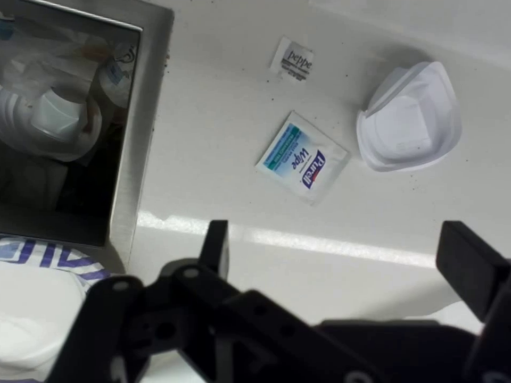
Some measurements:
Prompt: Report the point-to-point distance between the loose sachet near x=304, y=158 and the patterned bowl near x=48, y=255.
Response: 18.6 cm.

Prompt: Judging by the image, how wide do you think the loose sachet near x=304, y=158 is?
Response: 6.1 cm.

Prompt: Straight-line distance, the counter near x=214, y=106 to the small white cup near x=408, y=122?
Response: 14.7 cm.

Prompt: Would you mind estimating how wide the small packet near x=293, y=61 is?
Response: 3.0 cm.

